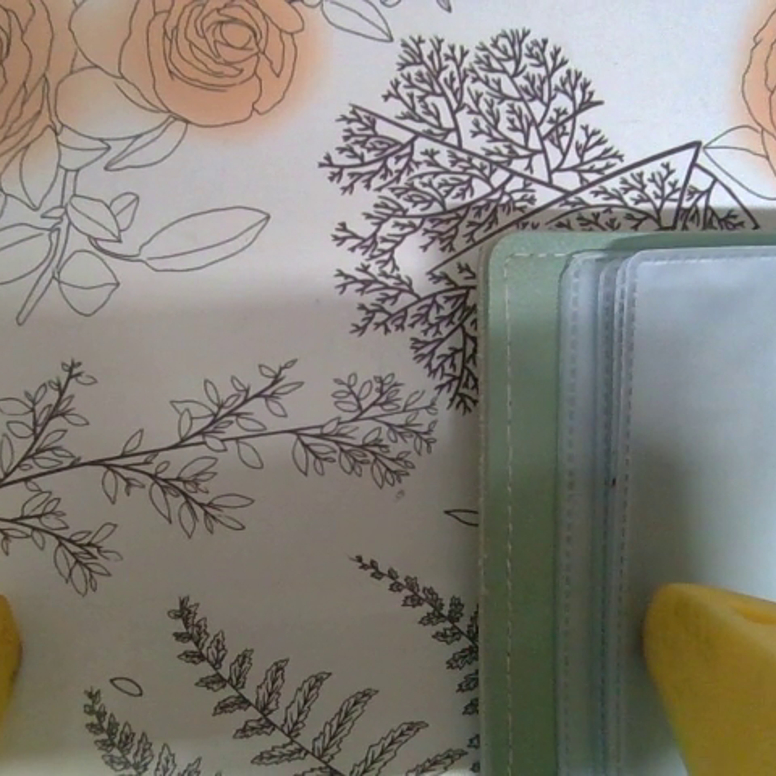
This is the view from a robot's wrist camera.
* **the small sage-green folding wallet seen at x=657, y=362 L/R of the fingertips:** right
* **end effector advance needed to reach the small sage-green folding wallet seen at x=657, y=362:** 0.010 meters
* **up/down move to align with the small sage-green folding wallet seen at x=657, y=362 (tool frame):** up 0.037 meters
